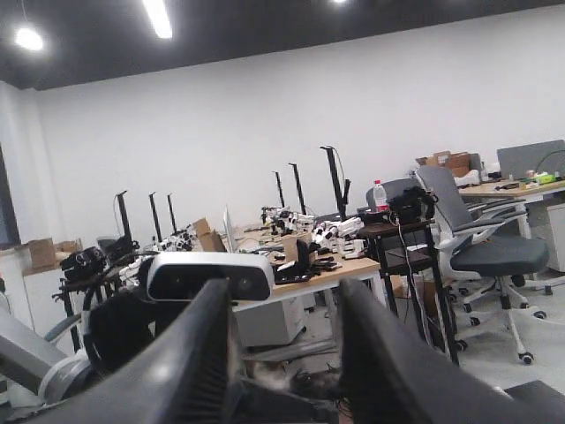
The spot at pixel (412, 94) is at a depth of 5065 mm.
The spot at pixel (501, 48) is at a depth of 5052 mm.
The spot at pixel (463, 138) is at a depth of 5010 mm.
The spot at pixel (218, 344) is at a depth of 100 mm.
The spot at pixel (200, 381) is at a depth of 82 mm.
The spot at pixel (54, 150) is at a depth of 5070 mm.
